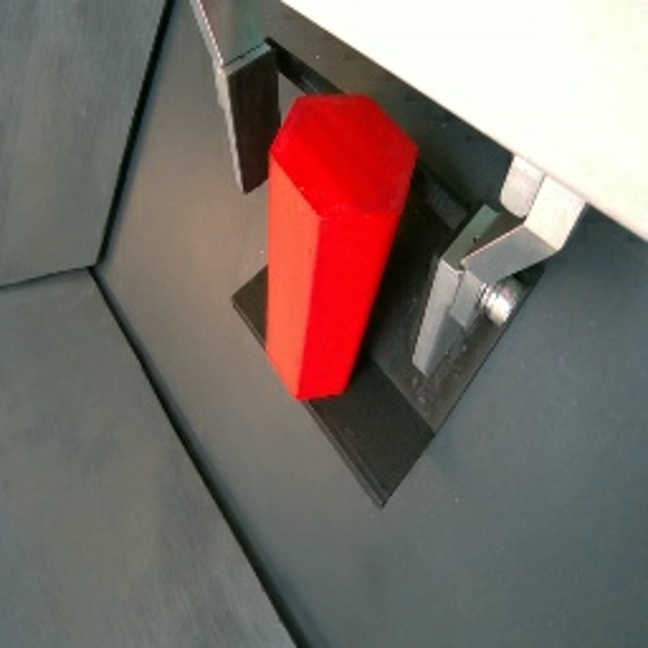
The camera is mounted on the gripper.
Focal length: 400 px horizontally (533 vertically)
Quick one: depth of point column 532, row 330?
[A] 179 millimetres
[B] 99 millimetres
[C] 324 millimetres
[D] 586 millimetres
A
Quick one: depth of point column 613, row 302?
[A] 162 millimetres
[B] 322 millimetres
A
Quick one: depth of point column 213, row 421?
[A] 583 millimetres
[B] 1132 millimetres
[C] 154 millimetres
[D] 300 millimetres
D
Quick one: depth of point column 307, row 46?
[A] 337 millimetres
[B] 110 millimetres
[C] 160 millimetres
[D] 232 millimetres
D
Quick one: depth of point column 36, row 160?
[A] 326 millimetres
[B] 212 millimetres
A
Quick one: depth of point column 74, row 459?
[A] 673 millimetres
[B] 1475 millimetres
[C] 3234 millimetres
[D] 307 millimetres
D
